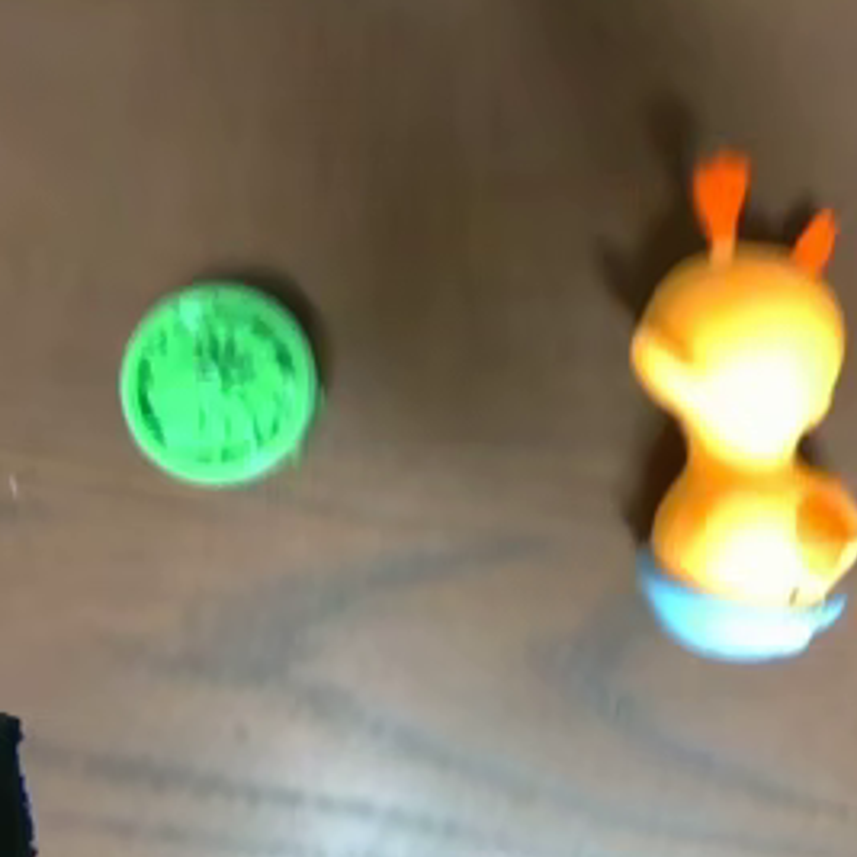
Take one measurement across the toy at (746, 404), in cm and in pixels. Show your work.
Real span: about 12.5 cm
Edge pixels: (739, 158), (754, 658)
Span in the image = sqrt((754 - 739)^2 + (658 - 158)^2) = 500 px
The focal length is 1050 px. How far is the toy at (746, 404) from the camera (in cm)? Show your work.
Depth = focal length * real span / span in the image = 1050 * 12.5 / 500 = 26.2 cm
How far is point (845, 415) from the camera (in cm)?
30.5
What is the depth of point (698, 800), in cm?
29.4
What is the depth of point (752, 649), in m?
0.26
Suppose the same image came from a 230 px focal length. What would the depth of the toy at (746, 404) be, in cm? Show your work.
Depth = focal length * real span / span in the image = 230 * 12.5 / 500 = 5.8 cm
